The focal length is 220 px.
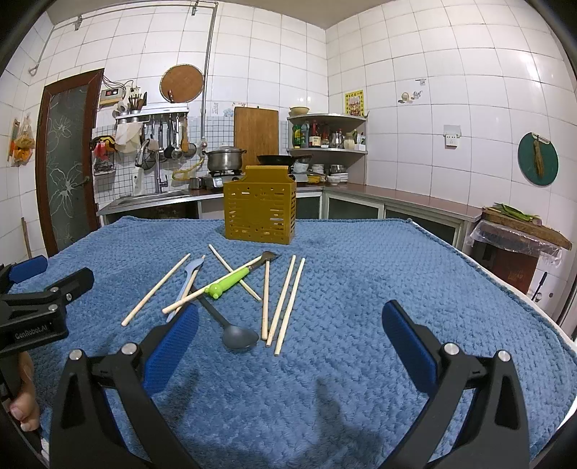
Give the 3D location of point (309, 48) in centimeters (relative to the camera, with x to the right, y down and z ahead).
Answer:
(23.0, -208.6, 178.6)

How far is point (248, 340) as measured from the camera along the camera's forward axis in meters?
0.19

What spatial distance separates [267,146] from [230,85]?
66.9 cm

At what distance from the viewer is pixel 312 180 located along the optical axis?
1765mm

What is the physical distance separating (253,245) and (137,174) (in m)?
1.42

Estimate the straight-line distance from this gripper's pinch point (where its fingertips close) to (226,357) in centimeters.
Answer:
11.3

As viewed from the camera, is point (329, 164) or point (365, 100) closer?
point (365, 100)

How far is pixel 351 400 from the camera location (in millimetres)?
139

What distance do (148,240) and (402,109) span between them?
1.93 metres

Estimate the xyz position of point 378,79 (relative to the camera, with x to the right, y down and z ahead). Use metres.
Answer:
(0.810, -1.429, 1.529)

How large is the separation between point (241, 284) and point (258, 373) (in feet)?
0.51

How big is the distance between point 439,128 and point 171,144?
1.98 meters

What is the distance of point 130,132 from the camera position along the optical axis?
1126 mm

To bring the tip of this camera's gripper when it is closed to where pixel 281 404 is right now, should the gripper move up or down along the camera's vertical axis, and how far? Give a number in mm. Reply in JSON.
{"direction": "down", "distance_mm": 95}

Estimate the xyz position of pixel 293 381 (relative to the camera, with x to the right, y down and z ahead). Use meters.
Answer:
(0.004, 0.124, 0.162)

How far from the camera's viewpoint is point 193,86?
4.458 ft

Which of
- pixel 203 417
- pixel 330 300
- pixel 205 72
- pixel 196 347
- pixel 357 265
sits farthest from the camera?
pixel 205 72

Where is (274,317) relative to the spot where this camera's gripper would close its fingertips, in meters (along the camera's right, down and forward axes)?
(-0.017, 0.055, 0.111)

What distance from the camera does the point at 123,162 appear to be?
127.4 centimetres

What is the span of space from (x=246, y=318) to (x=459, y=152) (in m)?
1.69

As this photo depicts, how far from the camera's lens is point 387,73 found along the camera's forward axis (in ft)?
4.68

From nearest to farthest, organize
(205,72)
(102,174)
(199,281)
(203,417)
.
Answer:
(203,417) → (199,281) → (102,174) → (205,72)

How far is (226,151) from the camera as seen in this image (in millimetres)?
1348

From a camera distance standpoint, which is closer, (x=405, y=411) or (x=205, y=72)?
(x=405, y=411)

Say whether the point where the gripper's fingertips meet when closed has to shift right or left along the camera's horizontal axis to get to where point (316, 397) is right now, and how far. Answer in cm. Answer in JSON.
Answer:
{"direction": "right", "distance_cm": 2.1}

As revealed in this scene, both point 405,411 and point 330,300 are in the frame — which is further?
point 330,300

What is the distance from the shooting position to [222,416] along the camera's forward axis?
0.12 m
